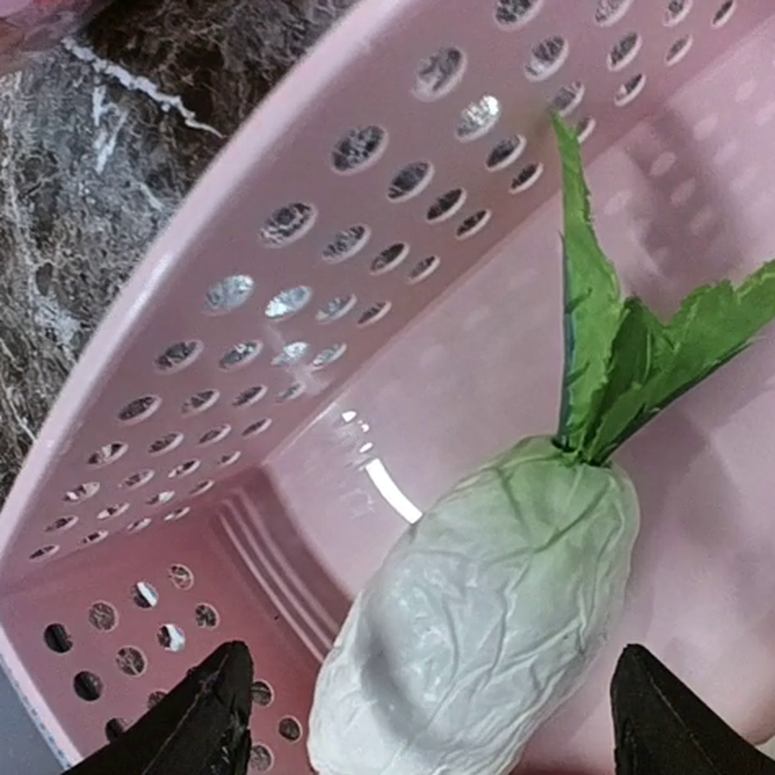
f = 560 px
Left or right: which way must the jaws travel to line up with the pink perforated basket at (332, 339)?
Hmm, left.

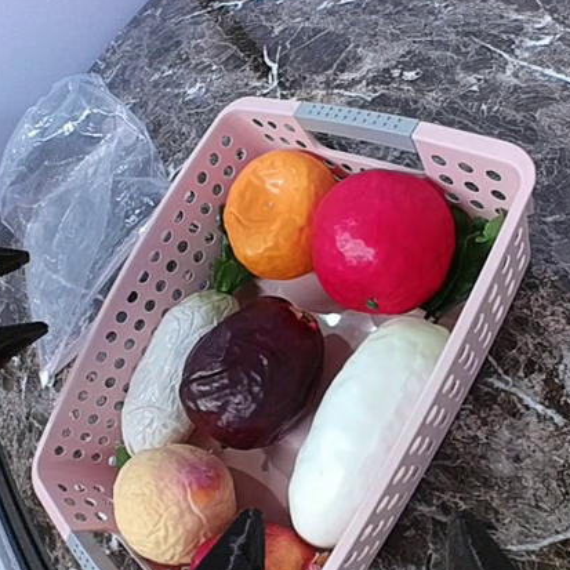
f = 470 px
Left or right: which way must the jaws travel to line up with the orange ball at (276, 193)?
Hmm, left.

